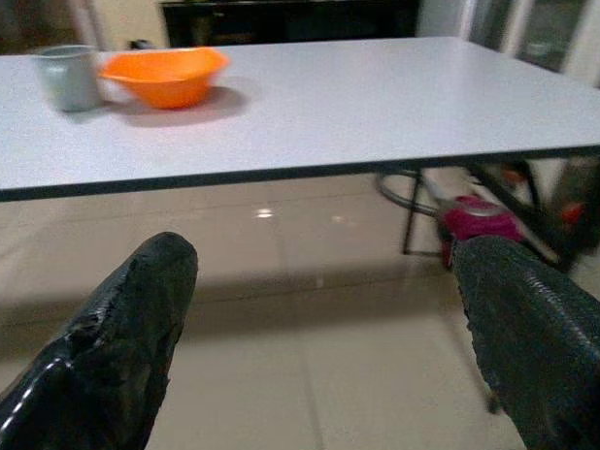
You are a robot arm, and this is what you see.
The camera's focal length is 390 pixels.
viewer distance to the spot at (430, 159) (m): 0.420
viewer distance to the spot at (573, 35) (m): 1.037
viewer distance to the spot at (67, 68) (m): 0.525
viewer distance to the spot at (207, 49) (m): 0.627
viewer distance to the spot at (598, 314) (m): 0.064
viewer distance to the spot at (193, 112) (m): 0.543
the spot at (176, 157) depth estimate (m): 0.431
